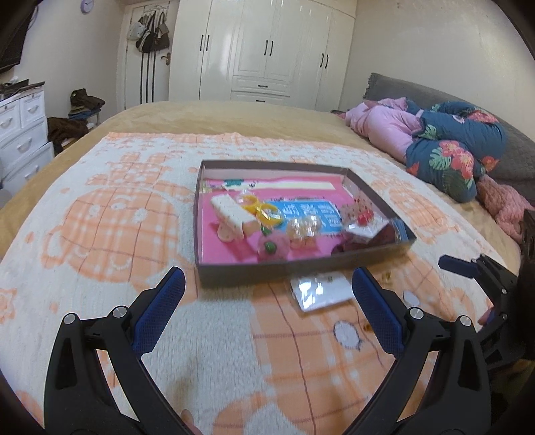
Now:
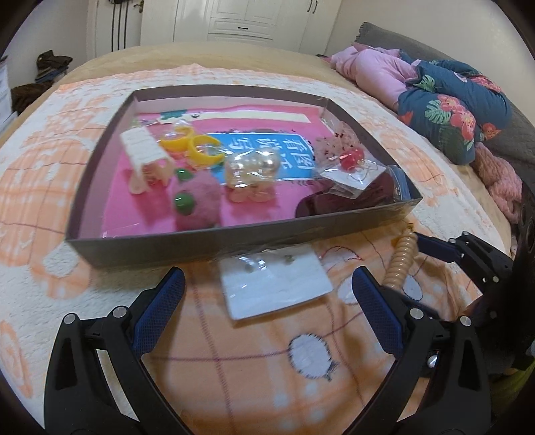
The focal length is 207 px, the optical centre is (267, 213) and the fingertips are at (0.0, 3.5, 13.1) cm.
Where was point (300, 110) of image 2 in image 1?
[326, 179]
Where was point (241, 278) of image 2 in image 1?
[304, 289]
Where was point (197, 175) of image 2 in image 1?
[273, 231]
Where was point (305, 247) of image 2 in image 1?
[338, 272]
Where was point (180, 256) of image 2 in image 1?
[263, 279]
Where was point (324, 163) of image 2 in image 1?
[348, 222]
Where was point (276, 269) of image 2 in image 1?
[323, 284]
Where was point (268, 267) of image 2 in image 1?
[319, 283]
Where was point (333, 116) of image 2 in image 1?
[352, 182]
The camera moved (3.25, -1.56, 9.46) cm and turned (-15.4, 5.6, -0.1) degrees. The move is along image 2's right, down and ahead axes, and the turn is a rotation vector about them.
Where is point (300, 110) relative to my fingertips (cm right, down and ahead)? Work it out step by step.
Same point in image 1: (326, 179)
Lens distortion: too large to triangulate
Depth by eye ~ 29.4 cm
Right of the camera ~ 5.2 cm
Down from the camera ~ -16.2 cm
From the fingertips = (right, down, depth) - fingertips = (5.2, -16.2, 29.4) - (0.0, 3.5, 13.1) = (5.2, -19.7, 16.3) cm
Is that point where the fingertips would close? no
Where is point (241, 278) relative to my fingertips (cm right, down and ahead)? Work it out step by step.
Same point in image 1: (304, 289)
Lens distortion: too large to triangulate
Depth by eye ~ 11.4 cm
Right of the camera ~ -1.5 cm
Down from the camera ~ 3.8 cm
From the fingertips = (right, down, depth) - fingertips = (-1.5, 3.8, 11.4) - (0.0, 3.5, 13.1) = (-1.5, 0.3, -1.7) cm
Is that point where the fingertips would close? yes
